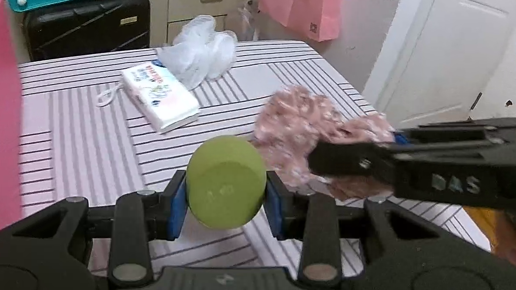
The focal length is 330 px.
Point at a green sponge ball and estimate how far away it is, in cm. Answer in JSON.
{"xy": [225, 176], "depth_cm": 13.0}
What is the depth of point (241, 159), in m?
0.132
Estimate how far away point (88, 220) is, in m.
0.088
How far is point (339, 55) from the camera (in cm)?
90.5
